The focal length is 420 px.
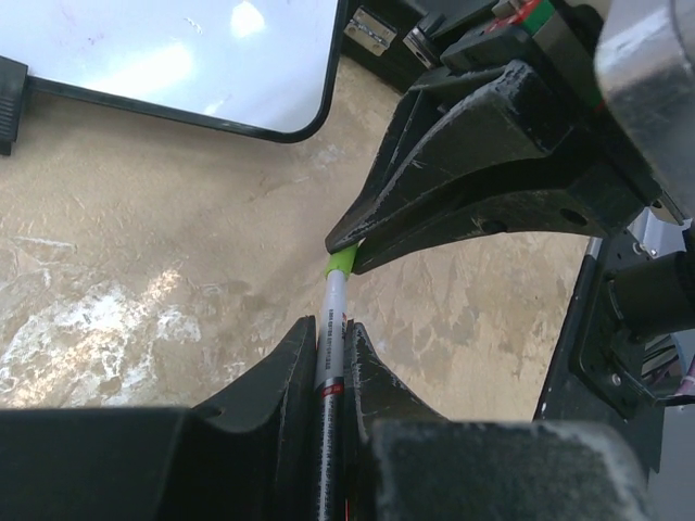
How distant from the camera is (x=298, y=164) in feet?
0.864

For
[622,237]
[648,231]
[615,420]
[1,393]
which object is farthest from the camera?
[648,231]

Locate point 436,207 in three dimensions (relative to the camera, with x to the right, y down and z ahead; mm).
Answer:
(30, -21, 156)

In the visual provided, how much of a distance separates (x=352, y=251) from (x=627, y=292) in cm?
28.0

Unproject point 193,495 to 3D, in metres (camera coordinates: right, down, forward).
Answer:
(-0.018, 0.026, 0.046)

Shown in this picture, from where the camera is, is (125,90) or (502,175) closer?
(502,175)

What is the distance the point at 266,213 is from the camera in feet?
0.789

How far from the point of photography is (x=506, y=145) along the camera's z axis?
0.354ft

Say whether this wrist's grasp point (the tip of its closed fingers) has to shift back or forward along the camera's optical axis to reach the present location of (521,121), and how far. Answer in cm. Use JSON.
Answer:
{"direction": "back", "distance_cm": 5.0}

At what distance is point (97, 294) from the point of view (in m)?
0.183

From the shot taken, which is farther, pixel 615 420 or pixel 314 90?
pixel 615 420

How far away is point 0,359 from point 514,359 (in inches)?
11.39

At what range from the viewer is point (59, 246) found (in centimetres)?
18.2

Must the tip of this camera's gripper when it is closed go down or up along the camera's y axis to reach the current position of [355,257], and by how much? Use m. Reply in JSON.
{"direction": "up", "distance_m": 0.027}

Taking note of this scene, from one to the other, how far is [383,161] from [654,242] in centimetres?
43.0

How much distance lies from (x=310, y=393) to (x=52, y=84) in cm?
17.0

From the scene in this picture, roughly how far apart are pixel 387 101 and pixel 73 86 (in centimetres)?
21.6

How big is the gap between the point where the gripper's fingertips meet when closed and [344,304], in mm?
14

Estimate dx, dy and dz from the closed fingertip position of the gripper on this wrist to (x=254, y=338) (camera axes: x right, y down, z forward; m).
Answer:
(-0.042, 0.013, 0.064)

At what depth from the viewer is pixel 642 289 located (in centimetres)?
34.2

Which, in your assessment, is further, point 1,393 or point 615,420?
point 615,420

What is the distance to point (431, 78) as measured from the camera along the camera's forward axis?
0.160 metres

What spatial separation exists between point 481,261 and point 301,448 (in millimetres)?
258

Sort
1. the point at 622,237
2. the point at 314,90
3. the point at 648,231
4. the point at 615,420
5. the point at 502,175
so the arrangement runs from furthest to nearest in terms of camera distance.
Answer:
the point at 648,231 → the point at 622,237 → the point at 615,420 → the point at 314,90 → the point at 502,175

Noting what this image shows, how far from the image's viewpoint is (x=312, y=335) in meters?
0.125

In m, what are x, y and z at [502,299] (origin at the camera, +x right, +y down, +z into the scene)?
(0.111, 0.026, 0.318)

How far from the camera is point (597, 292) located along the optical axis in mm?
362
